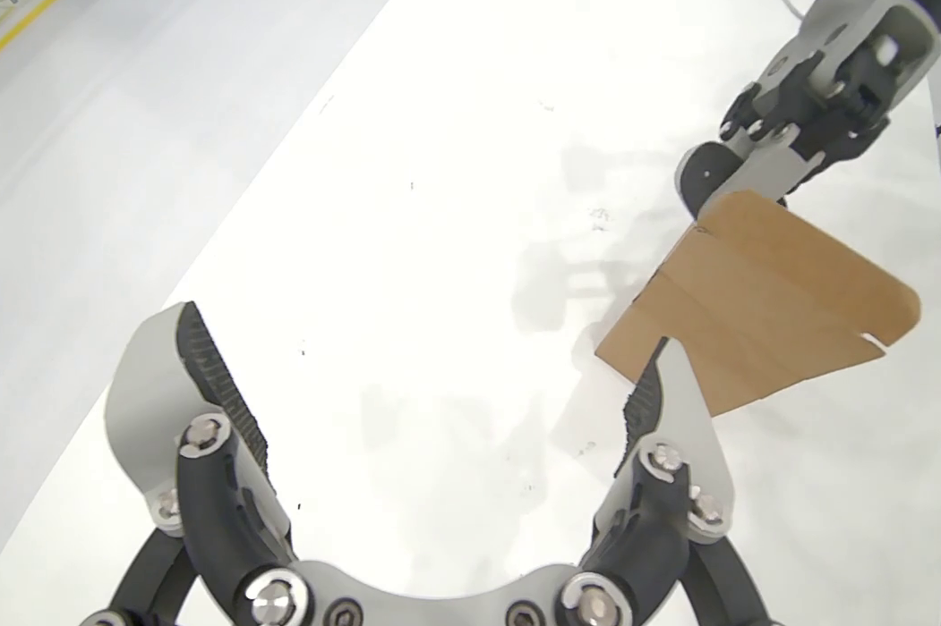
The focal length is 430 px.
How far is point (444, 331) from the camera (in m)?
0.329
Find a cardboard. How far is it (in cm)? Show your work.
Location: (771, 303)
Edge pixels: (668, 256), (822, 374)
Span in pixels = √((822 - 668)² + (374 - 256)²) = 194 px
Real span ≈ 8.8 cm
Distance from the camera = focal length × real span / span in pixels = 430 × 8.8 / 194 = 19.5 cm
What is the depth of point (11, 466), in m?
1.026
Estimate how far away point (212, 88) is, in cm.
151.2
